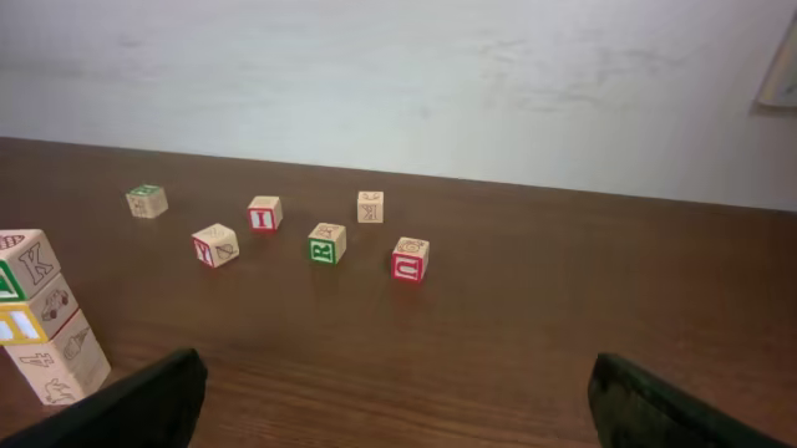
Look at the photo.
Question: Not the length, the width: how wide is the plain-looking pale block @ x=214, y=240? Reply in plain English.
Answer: In reality, the plain-looking pale block @ x=214, y=240 is 4.2cm wide.

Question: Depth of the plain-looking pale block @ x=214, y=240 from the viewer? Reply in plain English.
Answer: The depth of the plain-looking pale block @ x=214, y=240 is 39.9cm.

